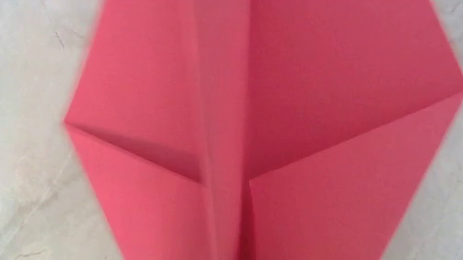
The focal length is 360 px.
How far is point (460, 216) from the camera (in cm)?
9.7
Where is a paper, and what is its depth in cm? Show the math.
Location: (270, 91)
Opposite edges: (100, 203), (449, 48)
Size in pixels = √((449 - 100)² + (203 - 48)²) = 382 px
Physical size ≈ 9.7 cm
Depth = focal length × physical size / size in pixels = 360 × 9.7 / 382 = 9.1 cm
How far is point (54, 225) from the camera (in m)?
0.106
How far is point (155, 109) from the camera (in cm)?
8.8
